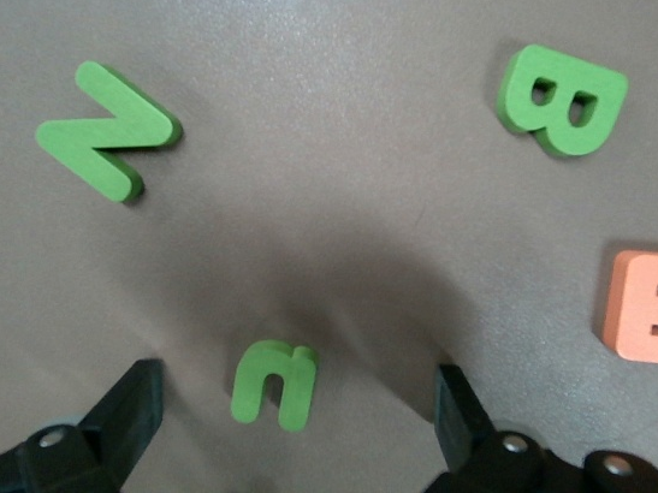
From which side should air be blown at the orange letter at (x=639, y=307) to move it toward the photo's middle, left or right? right
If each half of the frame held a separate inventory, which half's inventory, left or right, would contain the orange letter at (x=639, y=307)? right
